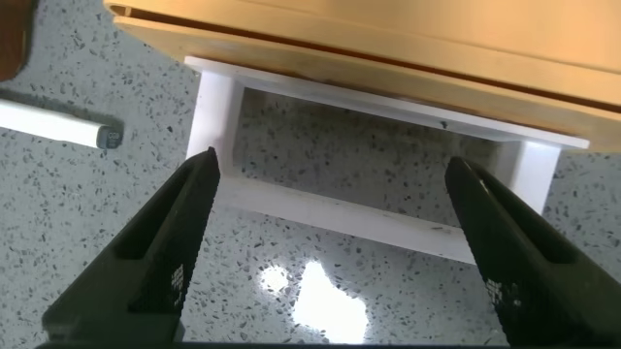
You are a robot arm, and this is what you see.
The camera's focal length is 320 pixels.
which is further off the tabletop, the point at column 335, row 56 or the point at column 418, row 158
the point at column 335, row 56

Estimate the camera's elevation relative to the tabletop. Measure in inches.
about 6.8 inches

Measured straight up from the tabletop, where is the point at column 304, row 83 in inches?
about 2.2 inches

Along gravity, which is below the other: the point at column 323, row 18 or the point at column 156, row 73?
the point at column 156, row 73

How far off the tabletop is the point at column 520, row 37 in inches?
about 3.0 inches

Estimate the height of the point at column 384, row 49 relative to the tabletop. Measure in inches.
about 3.1 inches

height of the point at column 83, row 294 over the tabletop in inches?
about 4.2 inches

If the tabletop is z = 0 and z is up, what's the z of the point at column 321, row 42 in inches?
about 3.1 inches

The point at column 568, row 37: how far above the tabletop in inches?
about 3.0 inches

